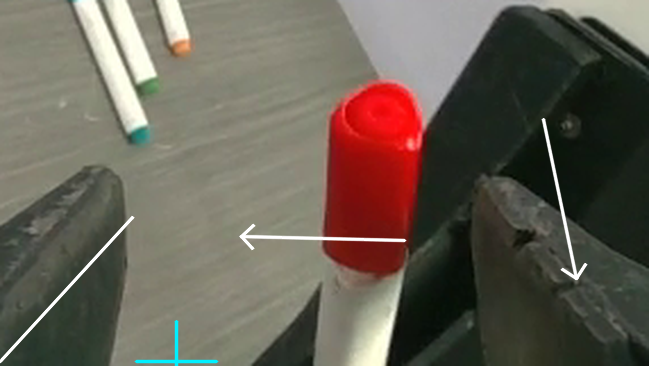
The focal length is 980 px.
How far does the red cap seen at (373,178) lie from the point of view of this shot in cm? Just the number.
13.0
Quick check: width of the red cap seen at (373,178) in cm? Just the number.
1.2
